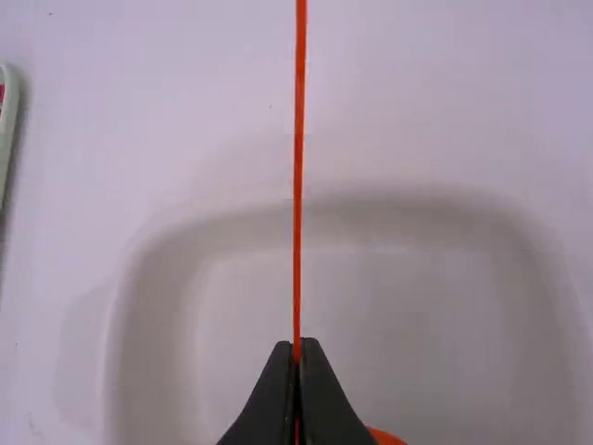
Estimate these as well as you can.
Prompt: Need depth of pixel x=83, y=302 from the camera.
Response: About 8.6 in from the camera.

Prompt: Answer this for the image: pixel x=409, y=328 closer to the camera than pixel x=572, y=419? Return a boolean.
Response: False

Prompt: Tell me how much more distant pixel x=163, y=97 is than pixel x=407, y=263.
Response: My estimate is 2.4 in.

Prompt: What's the z-distance of pixel x=390, y=306 from the camera?
Response: Estimated at 6.9 in.

Prompt: What is the distance between the camera and pixel x=410, y=171?
Response: Looks like 7.5 in.

Prompt: I'm wondering how far pixel x=572, y=419 is from pixel x=83, y=302.
Response: 9.6 in

Prompt: Based on this photo, what's the distance between pixel x=163, y=97 and pixel x=409, y=328?
Response: 8.0 in or so.

